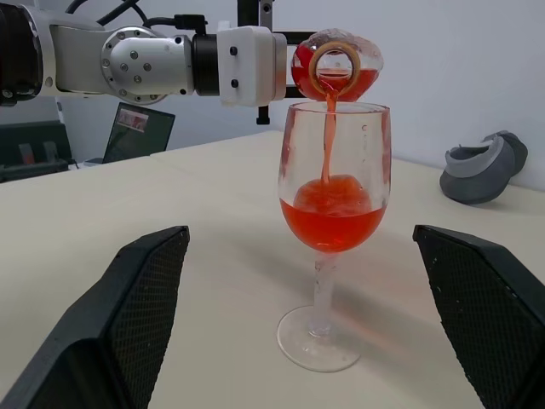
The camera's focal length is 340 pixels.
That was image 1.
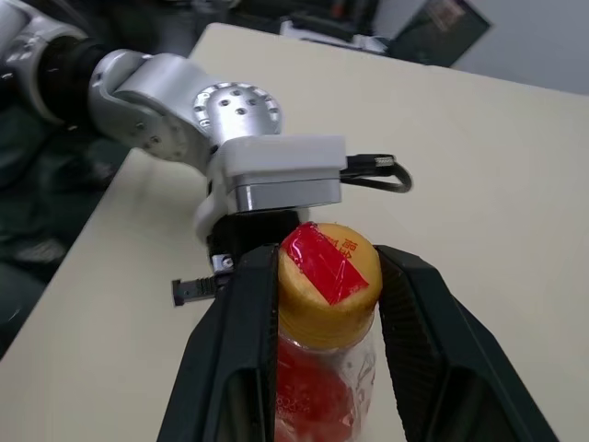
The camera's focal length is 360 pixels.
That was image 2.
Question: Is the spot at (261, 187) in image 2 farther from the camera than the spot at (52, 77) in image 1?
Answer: Nope.

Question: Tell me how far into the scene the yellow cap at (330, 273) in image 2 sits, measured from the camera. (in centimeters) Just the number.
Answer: 8.9

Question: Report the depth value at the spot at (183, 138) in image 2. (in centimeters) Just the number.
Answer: 22.1

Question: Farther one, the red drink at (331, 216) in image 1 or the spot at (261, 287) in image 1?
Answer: spot at (261, 287) in image 1

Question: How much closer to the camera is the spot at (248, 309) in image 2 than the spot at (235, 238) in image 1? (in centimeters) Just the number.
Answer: 33.3

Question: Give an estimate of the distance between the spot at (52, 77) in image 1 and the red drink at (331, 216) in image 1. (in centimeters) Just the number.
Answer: 23.2

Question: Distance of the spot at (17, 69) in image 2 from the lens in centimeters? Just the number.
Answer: 23.4

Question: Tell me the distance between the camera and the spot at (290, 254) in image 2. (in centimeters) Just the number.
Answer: 9.3

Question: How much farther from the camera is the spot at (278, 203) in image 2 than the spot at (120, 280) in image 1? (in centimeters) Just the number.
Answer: 7.0

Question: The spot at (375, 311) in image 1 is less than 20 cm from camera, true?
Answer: Nope.

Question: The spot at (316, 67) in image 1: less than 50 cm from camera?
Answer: Yep.

